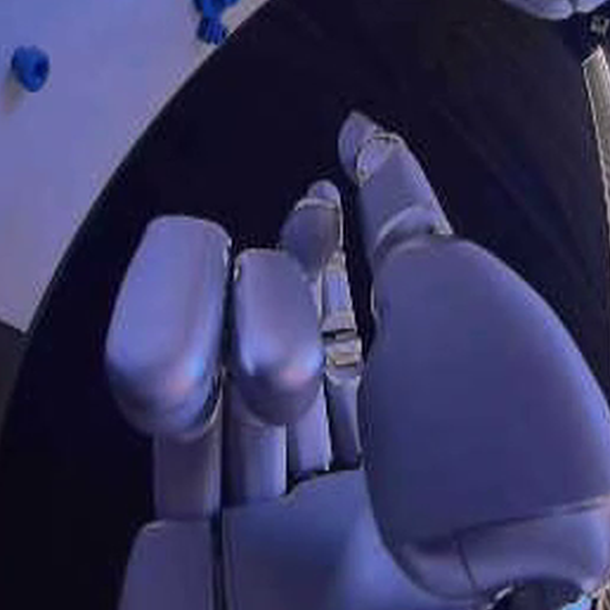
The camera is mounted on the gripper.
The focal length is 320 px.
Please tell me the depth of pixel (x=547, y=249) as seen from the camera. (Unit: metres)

0.966

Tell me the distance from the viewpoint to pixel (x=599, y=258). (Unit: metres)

1.135

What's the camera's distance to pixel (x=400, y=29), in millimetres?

860

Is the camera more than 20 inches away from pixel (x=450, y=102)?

yep

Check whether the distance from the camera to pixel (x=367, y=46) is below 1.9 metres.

yep

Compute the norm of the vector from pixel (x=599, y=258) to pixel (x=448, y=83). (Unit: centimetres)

112.2

